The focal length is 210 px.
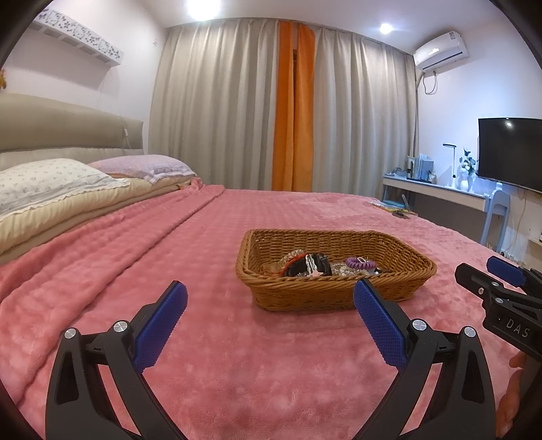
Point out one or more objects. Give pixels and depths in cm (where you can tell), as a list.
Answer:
- beige headboard (68,125)
- orange strip (289,108): 186.1 cm
- wicker basket (334,281): 21.2 cm
- air conditioner (440,51)
- pink blanket (217,355): 17.1 cm

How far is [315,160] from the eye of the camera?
6.806 feet

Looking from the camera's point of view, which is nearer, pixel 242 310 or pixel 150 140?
pixel 242 310

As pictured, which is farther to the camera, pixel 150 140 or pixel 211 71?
pixel 150 140

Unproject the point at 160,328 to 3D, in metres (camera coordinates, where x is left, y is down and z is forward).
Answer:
(0.049, 0.046, 0.075)

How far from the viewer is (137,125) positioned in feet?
4.38

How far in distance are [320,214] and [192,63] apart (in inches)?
87.14

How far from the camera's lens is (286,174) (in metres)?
2.04

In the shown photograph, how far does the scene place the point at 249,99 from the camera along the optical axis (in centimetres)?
184.1

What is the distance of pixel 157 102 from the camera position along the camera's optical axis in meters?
1.78

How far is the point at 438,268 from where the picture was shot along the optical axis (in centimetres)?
34.4

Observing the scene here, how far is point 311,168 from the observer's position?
2067mm

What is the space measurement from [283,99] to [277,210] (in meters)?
1.58

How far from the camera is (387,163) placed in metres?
2.06

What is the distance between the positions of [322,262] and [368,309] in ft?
0.60

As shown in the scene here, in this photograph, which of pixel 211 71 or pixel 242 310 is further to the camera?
pixel 211 71

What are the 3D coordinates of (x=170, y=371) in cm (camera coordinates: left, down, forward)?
(9.2, 13.6, 14.0)

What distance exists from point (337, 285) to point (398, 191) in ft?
7.94
